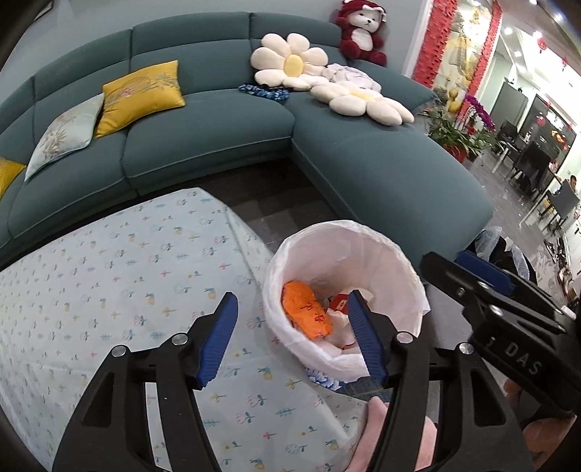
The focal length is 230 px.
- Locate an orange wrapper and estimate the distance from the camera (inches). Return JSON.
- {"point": [309, 312], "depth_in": 16.0}
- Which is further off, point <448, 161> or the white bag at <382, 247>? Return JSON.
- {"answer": "point <448, 161>"}
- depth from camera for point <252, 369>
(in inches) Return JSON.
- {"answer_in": 9.8}
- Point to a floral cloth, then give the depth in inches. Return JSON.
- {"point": [119, 276], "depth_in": 11.5}
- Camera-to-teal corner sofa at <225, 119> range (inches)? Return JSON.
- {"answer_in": 29.2}
